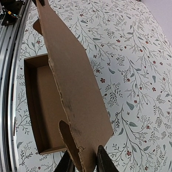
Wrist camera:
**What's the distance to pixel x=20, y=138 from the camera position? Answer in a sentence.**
Pixel x=20, y=138 sits about 29.9 cm away.

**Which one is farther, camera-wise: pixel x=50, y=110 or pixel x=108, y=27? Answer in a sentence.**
I think pixel x=108, y=27.

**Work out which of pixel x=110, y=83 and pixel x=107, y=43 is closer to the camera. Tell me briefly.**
Pixel x=110, y=83, I think.

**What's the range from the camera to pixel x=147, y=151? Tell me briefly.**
Around 33.1 cm.

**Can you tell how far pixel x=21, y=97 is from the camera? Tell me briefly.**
Maybe 34.3 cm.

